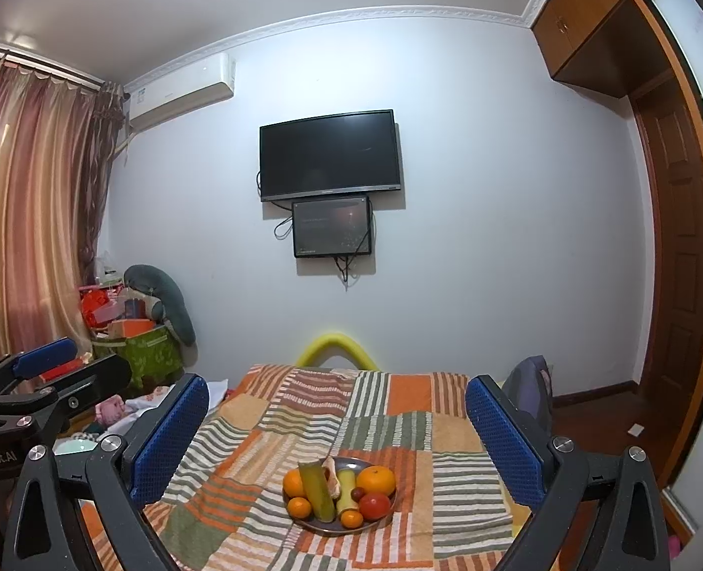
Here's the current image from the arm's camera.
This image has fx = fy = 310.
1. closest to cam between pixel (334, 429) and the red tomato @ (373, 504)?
The red tomato @ (373, 504) is closer.
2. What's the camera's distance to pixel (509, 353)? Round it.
Estimated at 1.5 m.
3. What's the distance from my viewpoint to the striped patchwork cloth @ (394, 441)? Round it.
Around 0.6 m.
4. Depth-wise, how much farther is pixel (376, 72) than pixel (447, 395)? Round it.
It's 0.7 m deeper.
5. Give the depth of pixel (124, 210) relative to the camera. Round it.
Looks like 1.7 m.
